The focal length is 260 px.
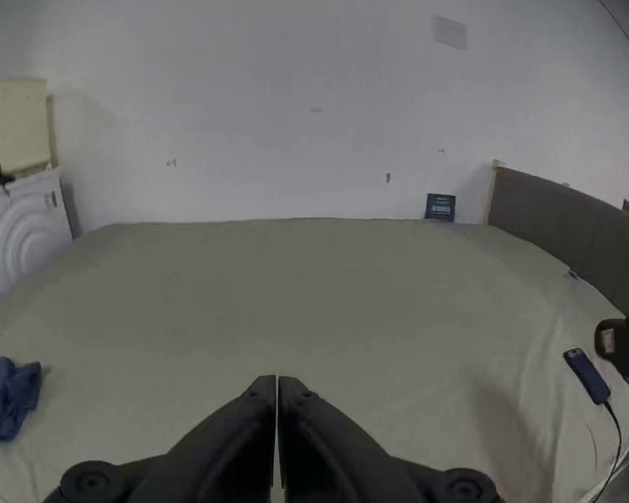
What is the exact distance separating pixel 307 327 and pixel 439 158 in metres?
1.118

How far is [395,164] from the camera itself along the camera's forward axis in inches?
45.65

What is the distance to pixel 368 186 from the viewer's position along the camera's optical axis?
3.888ft

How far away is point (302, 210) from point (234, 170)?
0.353m

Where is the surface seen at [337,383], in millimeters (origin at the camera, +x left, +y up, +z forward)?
(-37, -189, 349)

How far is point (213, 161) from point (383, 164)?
75.8 centimetres

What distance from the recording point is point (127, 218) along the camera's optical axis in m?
1.089

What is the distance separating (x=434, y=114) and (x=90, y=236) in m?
1.718

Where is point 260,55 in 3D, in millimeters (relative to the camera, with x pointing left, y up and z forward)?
(198, 834, 900)

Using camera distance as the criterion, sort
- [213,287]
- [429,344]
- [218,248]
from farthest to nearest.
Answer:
[218,248], [213,287], [429,344]

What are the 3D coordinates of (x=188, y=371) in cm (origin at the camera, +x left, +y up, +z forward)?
(19.1, -18.4, 34.2)

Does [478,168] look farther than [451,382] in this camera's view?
Yes

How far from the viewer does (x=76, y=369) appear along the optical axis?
0.290m

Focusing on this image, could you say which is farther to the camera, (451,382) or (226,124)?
(226,124)

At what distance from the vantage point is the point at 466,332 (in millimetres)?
455

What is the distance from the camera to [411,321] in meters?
0.486

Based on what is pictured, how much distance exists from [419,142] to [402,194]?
0.261 meters

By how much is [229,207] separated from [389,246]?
719 millimetres

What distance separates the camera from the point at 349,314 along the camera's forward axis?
0.504 m

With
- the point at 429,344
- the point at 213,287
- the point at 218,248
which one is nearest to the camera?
the point at 429,344

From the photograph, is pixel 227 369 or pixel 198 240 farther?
pixel 198 240

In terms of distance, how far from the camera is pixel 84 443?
0.603 ft

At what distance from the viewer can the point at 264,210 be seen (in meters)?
1.171
